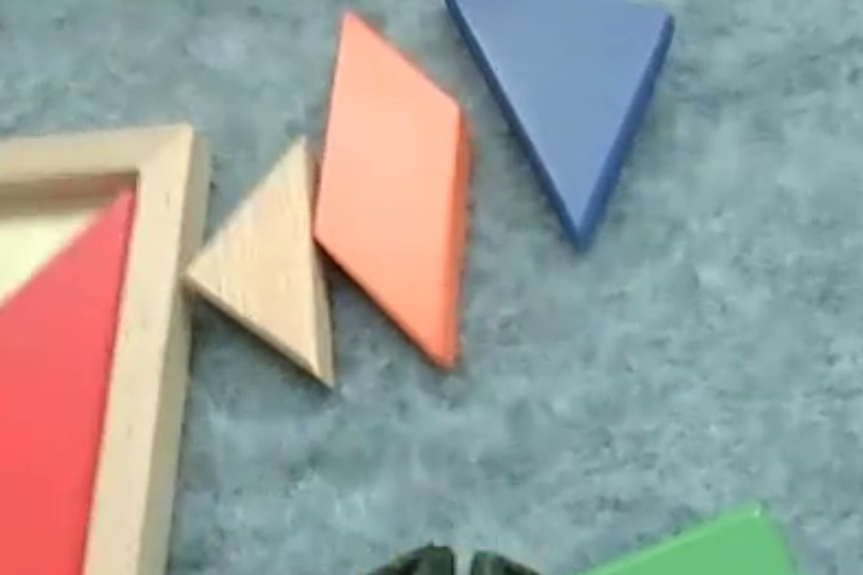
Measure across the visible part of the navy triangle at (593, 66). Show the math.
Actual size ≈ 3.7 cm
Edge pixels: (507, 112), (672, 24)
Size in the image = √((672 − 507)² + (112 − 24)²) = 187 px
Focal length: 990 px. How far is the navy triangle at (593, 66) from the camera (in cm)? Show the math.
Distance from the camera = focal length × actual size / size in the image = 990 × 3.7 / 187 = 19.6 cm
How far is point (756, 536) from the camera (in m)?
0.152
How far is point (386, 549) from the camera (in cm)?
17.0
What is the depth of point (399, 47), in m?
0.212
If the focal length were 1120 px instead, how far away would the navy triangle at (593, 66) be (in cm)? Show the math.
Distance from the camera = focal length × actual size / size in the image = 1120 × 3.7 / 187 = 22.2 cm
